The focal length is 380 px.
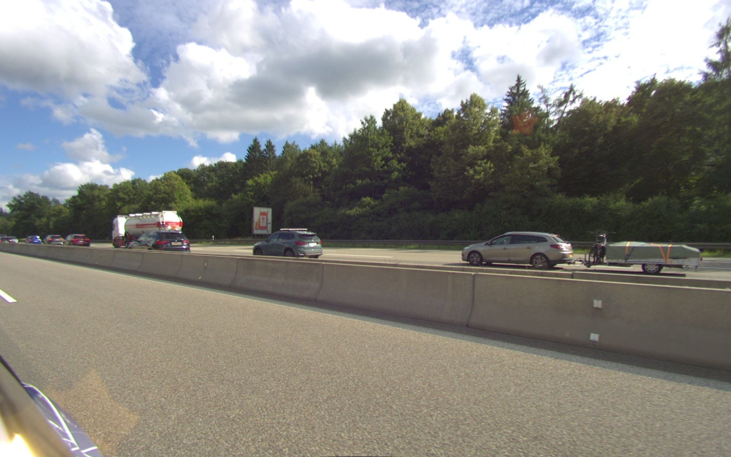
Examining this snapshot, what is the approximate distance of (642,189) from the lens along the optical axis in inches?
1427

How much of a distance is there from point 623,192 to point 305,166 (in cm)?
4640

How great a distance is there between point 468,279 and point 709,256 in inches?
425

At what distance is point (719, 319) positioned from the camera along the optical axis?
4.14m

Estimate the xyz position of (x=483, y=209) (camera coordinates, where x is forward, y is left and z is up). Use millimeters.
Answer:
(36663, -11969, 1693)

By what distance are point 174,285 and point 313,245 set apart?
806 cm

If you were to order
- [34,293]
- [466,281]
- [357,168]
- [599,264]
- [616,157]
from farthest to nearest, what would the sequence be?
1. [357,168]
2. [616,157]
3. [599,264]
4. [34,293]
5. [466,281]

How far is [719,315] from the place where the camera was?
13.6ft

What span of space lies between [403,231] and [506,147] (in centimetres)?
1370

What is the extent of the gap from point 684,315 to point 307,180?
66.1 metres

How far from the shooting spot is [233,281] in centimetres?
1042

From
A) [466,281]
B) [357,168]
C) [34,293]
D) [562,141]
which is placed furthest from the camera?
[357,168]

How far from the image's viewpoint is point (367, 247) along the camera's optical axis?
38399mm

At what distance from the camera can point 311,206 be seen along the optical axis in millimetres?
53855

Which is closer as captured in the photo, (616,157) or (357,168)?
(616,157)

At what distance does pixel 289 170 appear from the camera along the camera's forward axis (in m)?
70.5

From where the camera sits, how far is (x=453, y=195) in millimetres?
40291

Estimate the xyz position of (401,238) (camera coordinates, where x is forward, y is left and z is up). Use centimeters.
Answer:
(4133, -456, -118)

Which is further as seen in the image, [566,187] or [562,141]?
[562,141]

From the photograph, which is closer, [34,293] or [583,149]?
[34,293]

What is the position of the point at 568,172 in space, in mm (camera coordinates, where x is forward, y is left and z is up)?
(39211, -21510, 5501)

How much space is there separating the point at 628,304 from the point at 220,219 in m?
77.5

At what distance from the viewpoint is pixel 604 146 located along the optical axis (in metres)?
38.7
